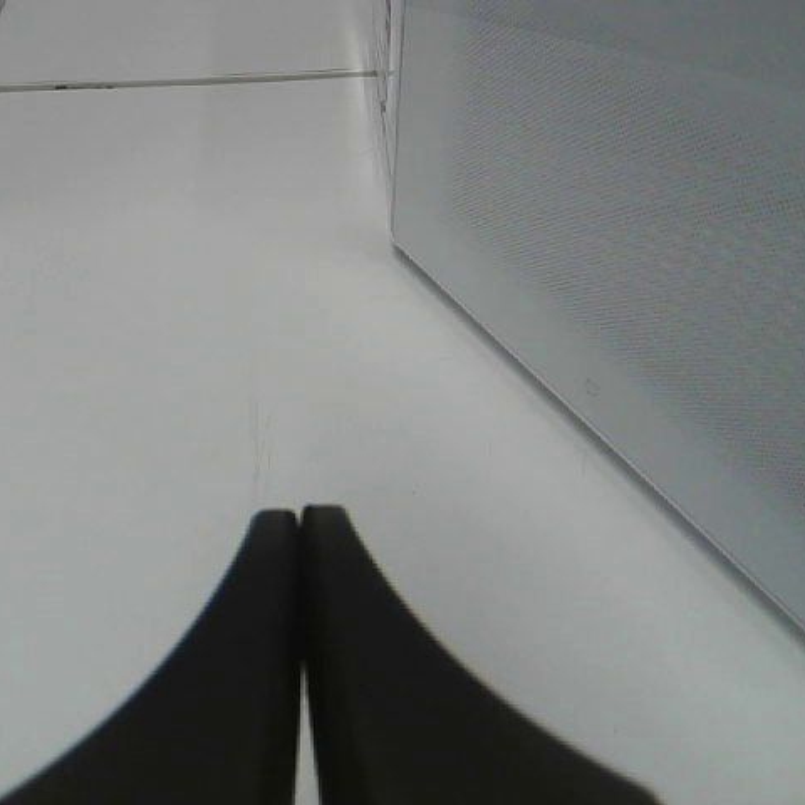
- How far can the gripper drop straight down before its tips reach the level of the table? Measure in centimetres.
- roughly 23.9cm
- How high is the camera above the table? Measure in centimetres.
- roughly 34.9cm
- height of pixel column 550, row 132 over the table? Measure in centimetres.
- roughly 14.8cm
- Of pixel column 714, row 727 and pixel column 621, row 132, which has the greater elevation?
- pixel column 621, row 132
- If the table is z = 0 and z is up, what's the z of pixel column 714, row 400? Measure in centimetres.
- roughly 8.4cm
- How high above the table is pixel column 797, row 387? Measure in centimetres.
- roughly 11.6cm
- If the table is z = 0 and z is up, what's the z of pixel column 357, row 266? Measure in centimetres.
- roughly 0.0cm
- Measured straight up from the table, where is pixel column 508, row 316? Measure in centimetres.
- roughly 3.1cm
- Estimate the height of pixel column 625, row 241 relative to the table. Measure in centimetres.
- roughly 12.4cm
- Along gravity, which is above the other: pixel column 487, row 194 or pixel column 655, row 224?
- pixel column 655, row 224
